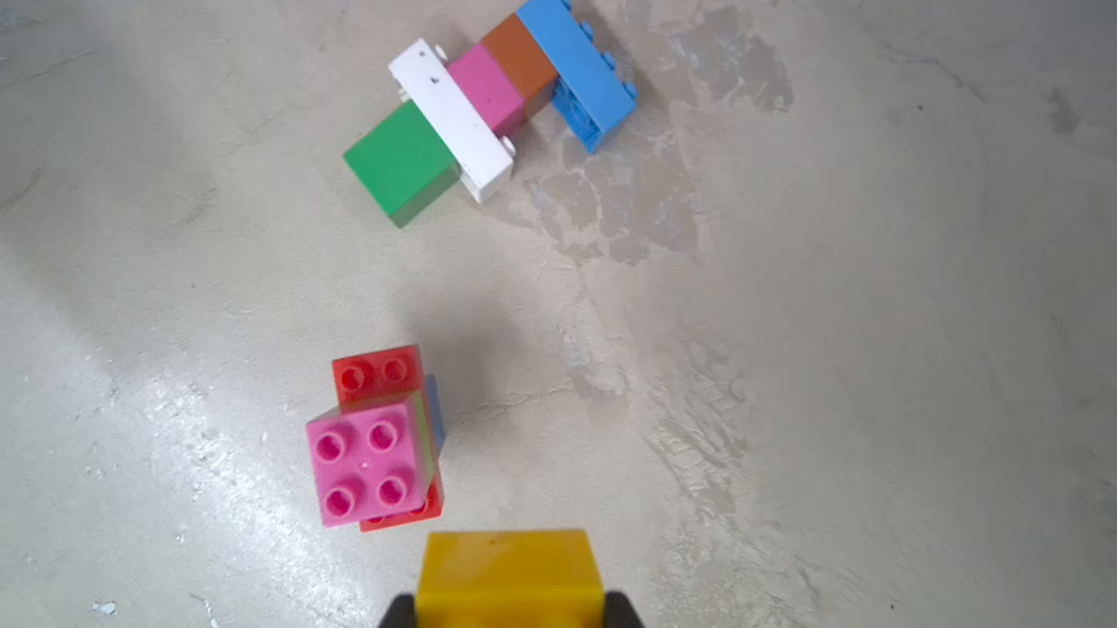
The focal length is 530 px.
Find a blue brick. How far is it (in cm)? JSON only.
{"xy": [596, 101], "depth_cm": 23.8}
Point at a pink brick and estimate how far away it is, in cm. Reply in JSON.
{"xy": [368, 439], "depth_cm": 16.5}
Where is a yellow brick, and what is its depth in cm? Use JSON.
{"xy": [508, 588], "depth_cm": 8.2}
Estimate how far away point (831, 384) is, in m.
0.281
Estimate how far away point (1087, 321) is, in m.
0.294
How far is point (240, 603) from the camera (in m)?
0.263
